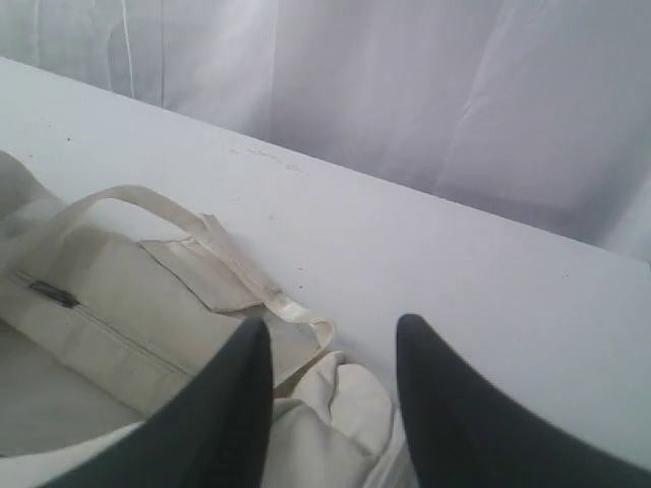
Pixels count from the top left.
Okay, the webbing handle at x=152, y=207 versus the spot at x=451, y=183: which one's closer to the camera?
The webbing handle at x=152, y=207

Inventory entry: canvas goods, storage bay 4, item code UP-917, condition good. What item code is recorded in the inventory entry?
The recorded item code is UP-917.

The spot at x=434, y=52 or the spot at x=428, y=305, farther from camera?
The spot at x=434, y=52

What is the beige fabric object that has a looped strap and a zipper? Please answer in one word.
Bag

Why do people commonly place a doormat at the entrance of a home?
A doormat allows people to wipe dirt and moisture from their shoes before entering.

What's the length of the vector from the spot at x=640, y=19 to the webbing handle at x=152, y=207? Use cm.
Approximately 51.7 centimeters

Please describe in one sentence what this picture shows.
A beige fabric bag with a strap and a zipper lies on a white table in front of a pale backdrop, with two dark gripper fingers in the foreground.

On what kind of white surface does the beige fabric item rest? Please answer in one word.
Table

